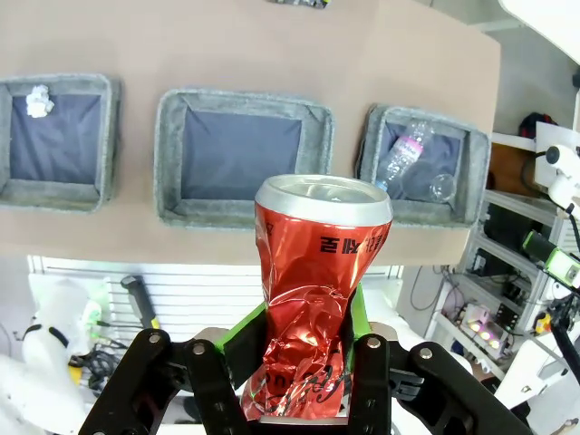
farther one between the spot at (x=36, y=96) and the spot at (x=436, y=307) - the spot at (x=436, y=307)
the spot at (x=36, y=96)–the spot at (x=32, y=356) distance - 19 inches
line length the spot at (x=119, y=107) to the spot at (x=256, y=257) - 15 inches
